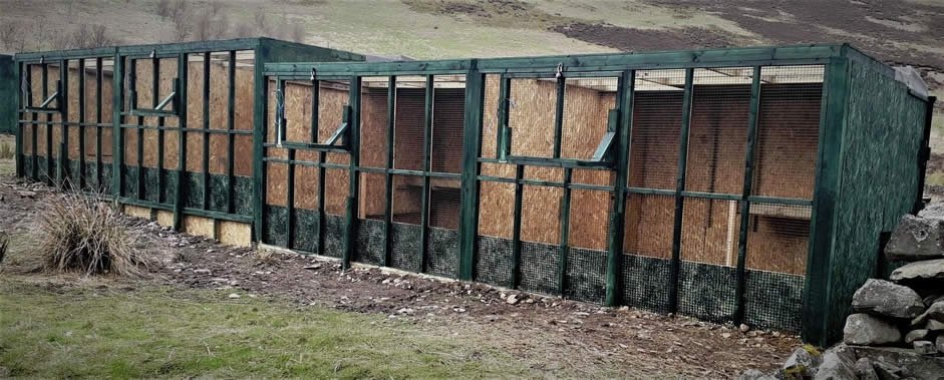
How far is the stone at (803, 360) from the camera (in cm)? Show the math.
Opposite edges: (784, 362), (820, 362)
Physical size ≈ 24.0 cm
Apparent size = 820 - 784 = 36 px
Focal length ≈ 760 px
Depth = focal length * physical size / apparent size = 760 * 24.0 / 36 = 506.7 cm
